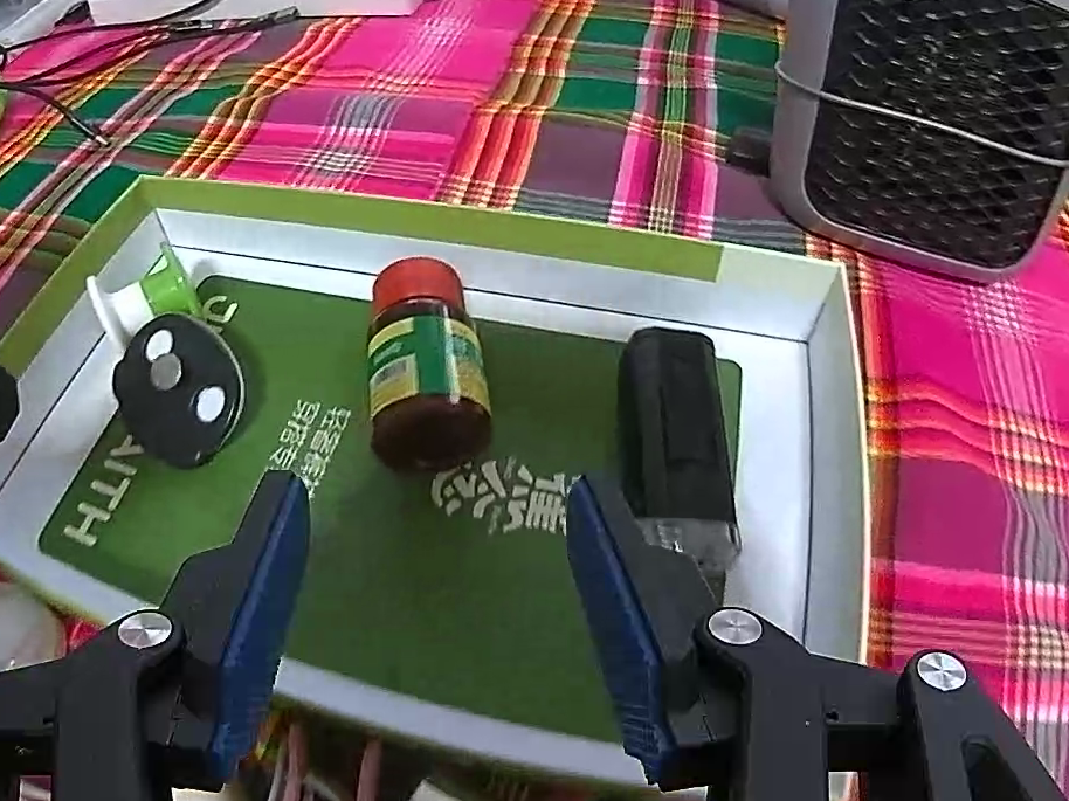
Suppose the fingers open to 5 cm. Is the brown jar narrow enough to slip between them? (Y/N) Y
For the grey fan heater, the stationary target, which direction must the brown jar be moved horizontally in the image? right
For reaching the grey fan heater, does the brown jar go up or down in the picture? up
